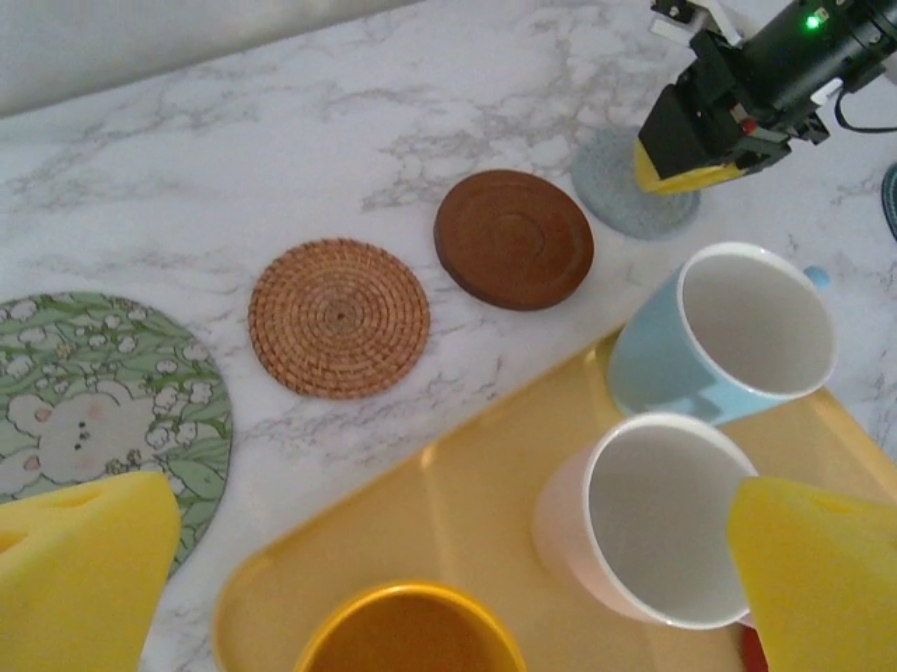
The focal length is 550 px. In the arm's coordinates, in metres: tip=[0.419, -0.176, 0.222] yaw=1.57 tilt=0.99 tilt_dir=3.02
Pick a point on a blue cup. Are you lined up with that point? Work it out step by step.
Blue cup: at (729, 336)
Going straight down, the gripper lands at: (379, 571)
Error right in the image ≈ 0.187 m
Error up in the image ≈ 0.123 m
Image right, in the arm's axes = (cos(yaw), sin(yaw)) = (cos(1.57), sin(1.57)) = (0.001, 1.000)
Image up, in the arm's axes = (-sin(yaw), cos(yaw)) = (-1.000, 0.001)
Move = error right * image right + error up * image up = 0.187 * (0.001, 1.000) + 0.123 * (-1.000, 0.001) = (-0.123, 0.187) m
New position = tip + move = (0.419, -0.176) + (-0.123, 0.187) = (0.296, 0.011) m
Distance to move = sqrt((-0.123)^2 + 0.187^2) = 0.224 m
Lined up (within 0.02 m)? 0.224 >= 0.02, so no
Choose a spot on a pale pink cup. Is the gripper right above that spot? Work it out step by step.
Pale pink cup: at (658, 518)
Going straight down, the gripper lands at: (379, 571)
Error right in the image ≈ 0.138 m
Error up in the image ≈ 0.025 m
Image right, in the arm's axes = (cos(yaw), sin(yaw)) = (cos(1.57), sin(1.57)) = (0.001, 1.000)
Image up, in the arm's axes = (-sin(yaw), cos(yaw)) = (-1.000, 0.001)
Move = error right * image right + error up * image up = 0.138 * (0.001, 1.000) + 0.025 * (-1.000, 0.001) = (-0.025, 0.138) m
New position = tip + move = (0.419, -0.176) + (-0.025, 0.138) = (0.394, -0.038) m
Distance to move = sqrt((-0.025)^2 + 0.138^2) = 0.140 m
Lined up (within 0.02 m)? 0.140 >= 0.02, so no
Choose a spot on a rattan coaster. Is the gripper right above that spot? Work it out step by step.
Rattan coaster: at (338, 318)
Going straight down, the gripper lands at: (379, 571)
Error right in the image ≈ -0.033 m
Error up in the image ≈ 0.139 m
Image right, in the arm's axes = (cos(yaw), sin(yaw)) = (cos(1.57), sin(1.57)) = (0.001, 1.000)
Image up, in the arm's axes = (-sin(yaw), cos(yaw)) = (-1.000, 0.001)
Move = error right * image right + error up * image up = -0.033 * (0.001, 1.000) + 0.139 * (-1.000, 0.001) = (-0.139, -0.033) m
New position = tip + move = (0.419, -0.176) + (-0.139, -0.033) = (0.280, -0.209) m
Distance to move = sqrt((-0.139)^2 + (-0.033)^2) = 0.143 m
Lined up (within 0.02 m)? 0.143 >= 0.02, so no
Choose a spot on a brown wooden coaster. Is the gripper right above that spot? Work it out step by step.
Brown wooden coaster: at (515, 238)
Going straight down, the gripper lands at: (379, 571)
Error right in the image ≈ 0.078 m
Error up in the image ≈ 0.209 m
Image right, in the arm's axes = (cos(yaw), sin(yaw)) = (cos(1.57), sin(1.57)) = (0.001, 1.000)
Image up, in the arm's axes = (-sin(yaw), cos(yaw)) = (-1.000, 0.001)
Move = error right * image right + error up * image up = 0.078 * (0.001, 1.000) + 0.209 * (-1.000, 0.001) = (-0.209, 0.078) m
New position = tip + move = (0.419, -0.176) + (-0.209, 0.078) = (0.210, -0.098) m
Distance to move = sqrt((-0.209)^2 + 0.078^2) = 0.223 m
Lined up (within 0.02 m)? 0.223 >= 0.02, so no
